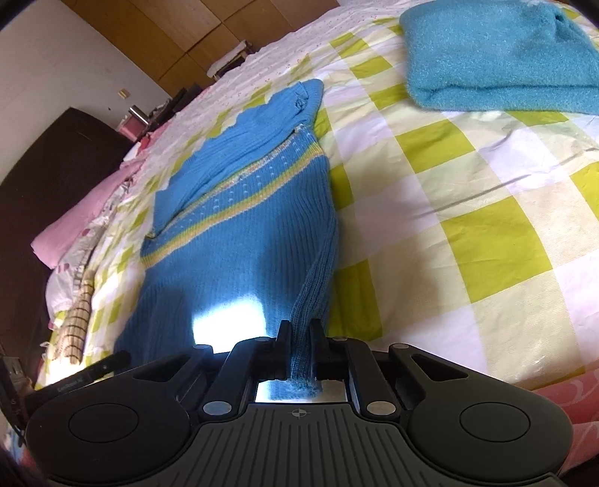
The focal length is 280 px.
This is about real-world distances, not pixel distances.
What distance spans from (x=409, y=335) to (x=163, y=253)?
353mm

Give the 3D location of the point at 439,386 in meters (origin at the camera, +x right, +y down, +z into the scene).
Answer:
(0.036, 0.033, 0.060)

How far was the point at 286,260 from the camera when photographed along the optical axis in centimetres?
22.9

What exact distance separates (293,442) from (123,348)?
0.35m

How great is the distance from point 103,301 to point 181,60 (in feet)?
7.64

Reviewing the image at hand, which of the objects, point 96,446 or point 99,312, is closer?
point 96,446

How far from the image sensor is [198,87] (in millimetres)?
1636

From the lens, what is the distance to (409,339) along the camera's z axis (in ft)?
0.47

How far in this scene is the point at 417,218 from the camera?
17.7 cm

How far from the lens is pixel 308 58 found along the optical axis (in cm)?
49.7

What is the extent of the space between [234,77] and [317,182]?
92.1 centimetres

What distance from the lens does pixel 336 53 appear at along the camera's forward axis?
1.374ft

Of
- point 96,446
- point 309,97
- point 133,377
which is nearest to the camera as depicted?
point 96,446

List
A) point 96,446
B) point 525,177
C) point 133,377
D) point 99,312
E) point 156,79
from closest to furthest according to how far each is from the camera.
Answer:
point 96,446 < point 133,377 < point 525,177 < point 99,312 < point 156,79

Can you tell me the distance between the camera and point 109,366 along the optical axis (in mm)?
258

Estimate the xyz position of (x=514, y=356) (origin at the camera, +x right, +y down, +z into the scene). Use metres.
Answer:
(0.107, 0.049, 0.103)

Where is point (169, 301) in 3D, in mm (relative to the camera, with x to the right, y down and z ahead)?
(-156, 51, 306)

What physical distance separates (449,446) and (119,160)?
186.7 cm

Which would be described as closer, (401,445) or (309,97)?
(401,445)

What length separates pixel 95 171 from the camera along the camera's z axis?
1.21 metres

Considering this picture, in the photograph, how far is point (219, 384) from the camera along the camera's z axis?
0.214ft

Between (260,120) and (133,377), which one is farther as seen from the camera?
(260,120)

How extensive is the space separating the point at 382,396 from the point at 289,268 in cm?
16.7
